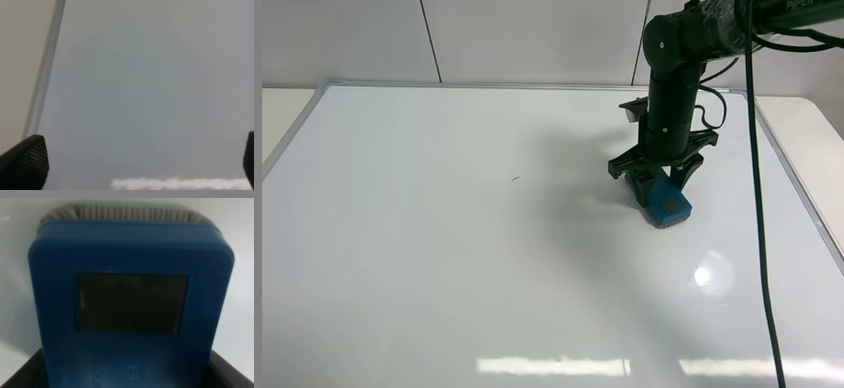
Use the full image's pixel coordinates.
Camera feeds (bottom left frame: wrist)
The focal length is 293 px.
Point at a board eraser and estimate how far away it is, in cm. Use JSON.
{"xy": [131, 329], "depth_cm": 9.0}
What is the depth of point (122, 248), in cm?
7.8
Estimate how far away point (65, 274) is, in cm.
8.1
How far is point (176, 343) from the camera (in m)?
0.092
